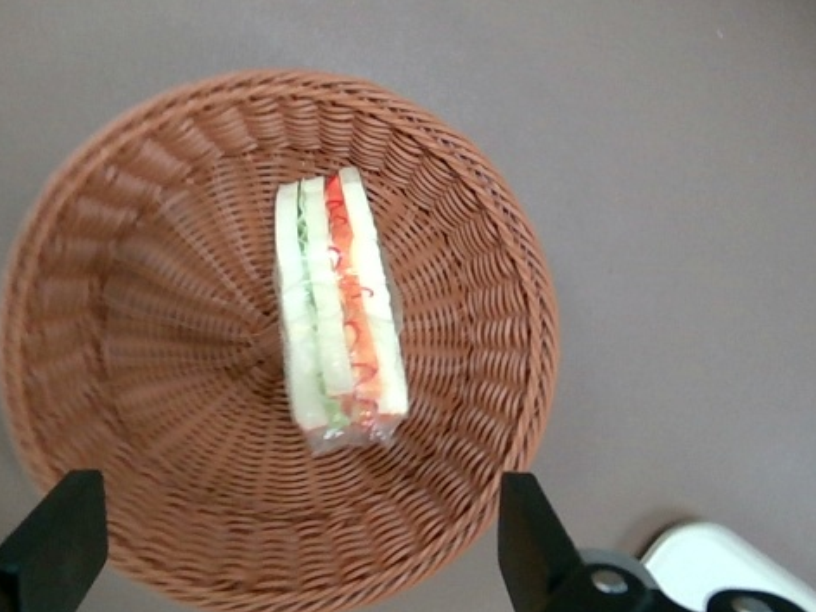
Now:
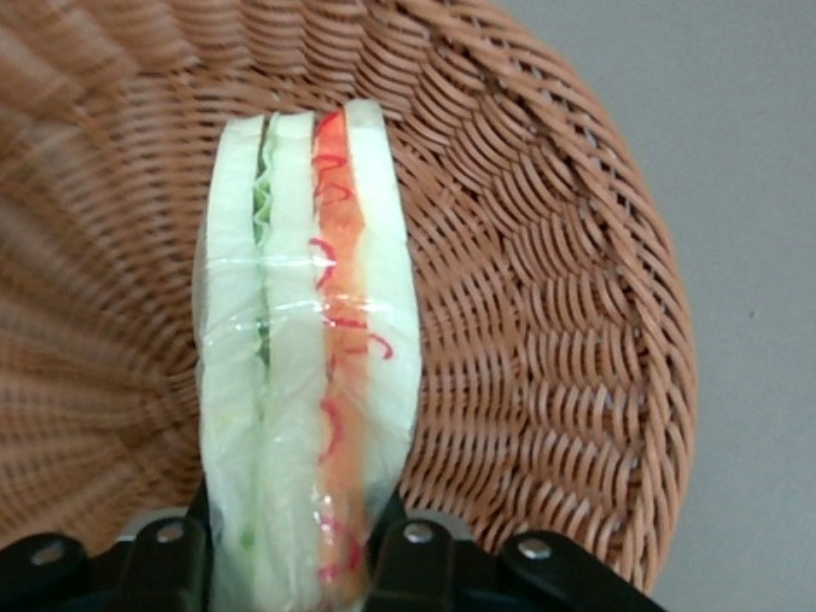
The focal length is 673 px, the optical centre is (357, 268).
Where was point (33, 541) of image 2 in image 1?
on the gripper
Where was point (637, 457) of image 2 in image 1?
[527, 355]
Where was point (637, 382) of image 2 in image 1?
[524, 313]
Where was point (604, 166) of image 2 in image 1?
[493, 192]
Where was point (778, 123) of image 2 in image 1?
[615, 151]
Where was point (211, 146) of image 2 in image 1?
[269, 195]
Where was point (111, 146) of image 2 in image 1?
[210, 200]
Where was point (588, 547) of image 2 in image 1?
[507, 414]
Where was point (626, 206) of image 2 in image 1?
[508, 213]
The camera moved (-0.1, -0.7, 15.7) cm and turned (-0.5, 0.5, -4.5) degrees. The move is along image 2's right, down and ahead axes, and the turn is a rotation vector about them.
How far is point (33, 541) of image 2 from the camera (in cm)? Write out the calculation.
Same point in image 1: it moves with the camera, so can't triangulate
Estimated depth ≈ 11.4 cm
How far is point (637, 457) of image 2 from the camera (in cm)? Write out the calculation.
Same point in image 1: (527, 355)
Lens distortion: small
With the camera's turn undone = (527, 355) rotated by (0.5, -0.5, 4.5) degrees = (513, 362)
Parallax in x = 513 - 637 = -124 px
Pixels from centre = 513 - 357 = 156 px
Depth = (focal length * move right - pixels from centre * move ahead) / parallax = (673 * (-0.1) - 156 * 15.7) / (-124) = (-67.3 - 2449.2) / (-124) = -2516.5 / (-124) = 20.3 cm
